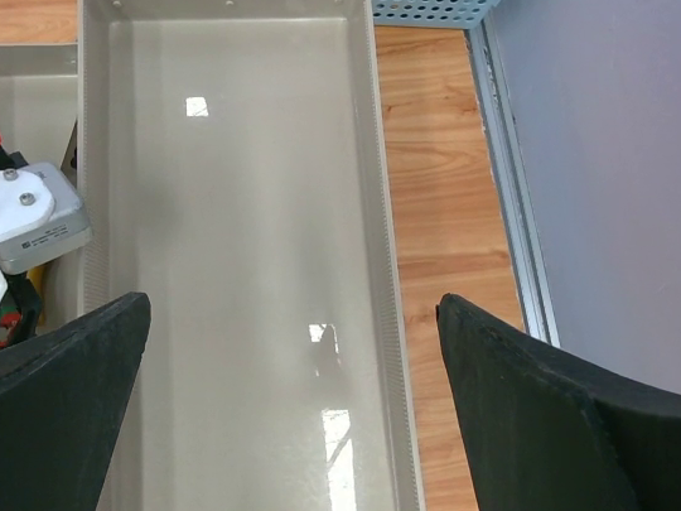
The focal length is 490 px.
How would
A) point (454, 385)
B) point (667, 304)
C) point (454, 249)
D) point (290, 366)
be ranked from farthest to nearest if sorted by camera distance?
point (454, 249)
point (667, 304)
point (290, 366)
point (454, 385)

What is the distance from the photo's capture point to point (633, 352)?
451 millimetres

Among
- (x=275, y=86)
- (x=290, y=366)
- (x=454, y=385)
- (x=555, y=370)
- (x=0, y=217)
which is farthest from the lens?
(x=275, y=86)

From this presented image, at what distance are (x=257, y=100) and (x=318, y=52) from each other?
5.4 cm

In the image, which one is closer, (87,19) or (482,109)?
(87,19)

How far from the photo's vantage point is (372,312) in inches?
11.81

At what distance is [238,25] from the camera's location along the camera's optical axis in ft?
1.05

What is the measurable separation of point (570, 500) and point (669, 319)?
400 mm

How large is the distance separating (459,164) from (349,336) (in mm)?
306

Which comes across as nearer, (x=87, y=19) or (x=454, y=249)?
(x=87, y=19)

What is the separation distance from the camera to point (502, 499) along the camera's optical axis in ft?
0.34

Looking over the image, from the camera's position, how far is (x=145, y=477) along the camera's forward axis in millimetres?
266

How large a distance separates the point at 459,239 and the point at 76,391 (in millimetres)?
459

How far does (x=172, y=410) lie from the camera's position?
274mm

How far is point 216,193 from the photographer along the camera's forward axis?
0.30 meters

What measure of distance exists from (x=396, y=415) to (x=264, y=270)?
112 millimetres

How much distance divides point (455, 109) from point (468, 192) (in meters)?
0.10

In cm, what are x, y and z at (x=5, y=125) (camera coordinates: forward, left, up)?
(35.1, 25.3, 9.8)

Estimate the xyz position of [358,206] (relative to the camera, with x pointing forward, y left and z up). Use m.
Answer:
(0.310, -0.011, 0.031)

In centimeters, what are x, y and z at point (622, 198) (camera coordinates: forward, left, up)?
(43.8, -24.6, 5.0)

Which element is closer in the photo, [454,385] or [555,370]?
[555,370]

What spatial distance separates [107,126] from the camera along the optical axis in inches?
11.09

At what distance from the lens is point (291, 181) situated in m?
0.31
